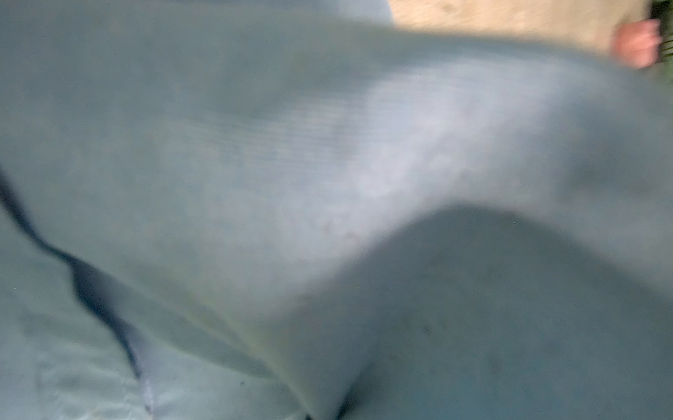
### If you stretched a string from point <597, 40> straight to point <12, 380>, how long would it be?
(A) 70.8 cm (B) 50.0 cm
(B)

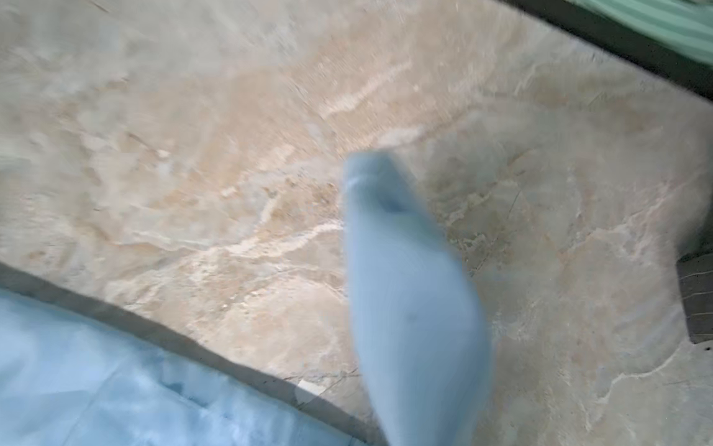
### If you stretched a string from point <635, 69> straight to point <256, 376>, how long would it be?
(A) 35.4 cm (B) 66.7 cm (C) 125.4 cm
(A)

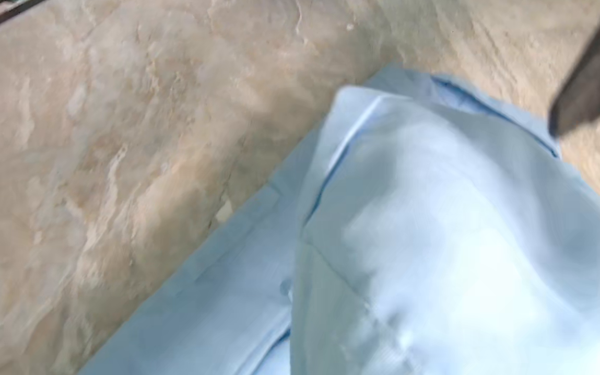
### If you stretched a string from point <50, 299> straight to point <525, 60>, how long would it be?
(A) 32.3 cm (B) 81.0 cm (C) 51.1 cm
(C)

